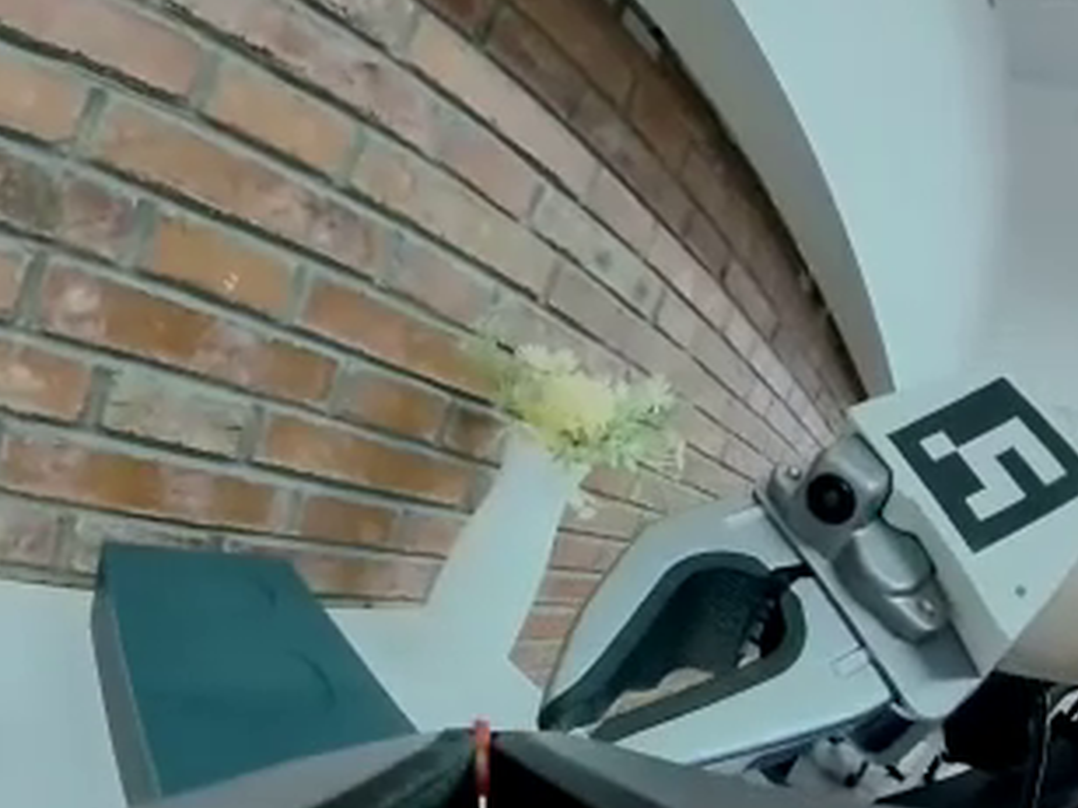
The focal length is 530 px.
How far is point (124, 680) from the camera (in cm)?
23.8
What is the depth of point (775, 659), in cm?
14.8
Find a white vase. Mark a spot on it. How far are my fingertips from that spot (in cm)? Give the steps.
Where the fingertips would meet: pixel (506, 720), depth ≈ 11.0 cm
White vase: pixel (488, 585), depth ≈ 46.6 cm
Forward = object depth - fingertip depth = 46.6 - 11.0 = 35.6 cm
Right of the fingertips ≈ 0.8 cm
Down from the fingertips ≈ 4.3 cm
Total distance = sqrt(forward^2 + right^2 + down^2) = sqrt(35.6^2 + 0.8^2 + 4.3^2) = 35.9 cm
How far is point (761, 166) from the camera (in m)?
0.586
